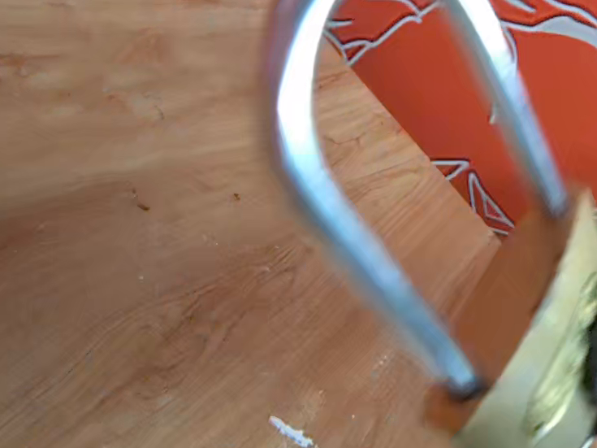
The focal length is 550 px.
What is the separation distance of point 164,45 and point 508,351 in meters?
0.44

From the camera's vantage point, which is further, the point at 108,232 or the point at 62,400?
the point at 108,232

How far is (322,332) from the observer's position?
15.58 inches

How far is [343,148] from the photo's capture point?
552 mm

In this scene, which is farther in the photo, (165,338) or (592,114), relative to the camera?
(592,114)

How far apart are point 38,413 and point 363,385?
7.01 inches

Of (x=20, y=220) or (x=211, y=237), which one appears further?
(x=211, y=237)

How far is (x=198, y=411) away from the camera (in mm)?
322

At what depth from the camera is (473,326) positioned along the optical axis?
0.11m

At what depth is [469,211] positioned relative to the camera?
0.62 meters

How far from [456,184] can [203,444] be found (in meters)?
0.50

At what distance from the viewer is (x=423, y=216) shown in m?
0.56

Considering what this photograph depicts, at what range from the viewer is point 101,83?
16.80 inches

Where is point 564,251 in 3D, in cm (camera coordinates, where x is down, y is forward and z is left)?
(0.6, 10.5, -5.4)

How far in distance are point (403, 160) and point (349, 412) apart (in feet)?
1.00

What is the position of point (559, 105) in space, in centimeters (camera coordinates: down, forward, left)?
(-13.6, 61.0, -31.4)

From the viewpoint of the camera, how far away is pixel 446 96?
68.9 cm

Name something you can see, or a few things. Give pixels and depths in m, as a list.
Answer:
- long silver shackle (296,103): 0.073 m
